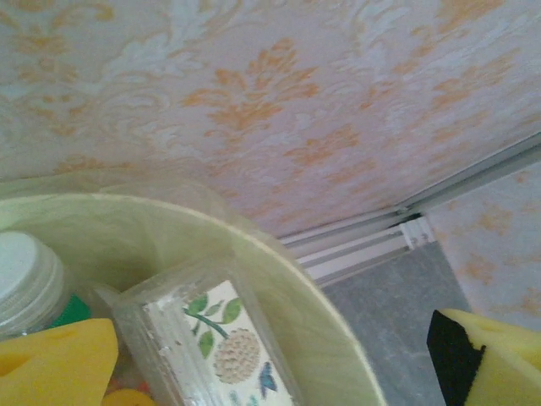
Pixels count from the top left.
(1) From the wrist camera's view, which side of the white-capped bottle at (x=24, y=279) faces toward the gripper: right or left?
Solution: right
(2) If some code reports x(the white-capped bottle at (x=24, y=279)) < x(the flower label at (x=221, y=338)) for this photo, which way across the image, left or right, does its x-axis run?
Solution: right
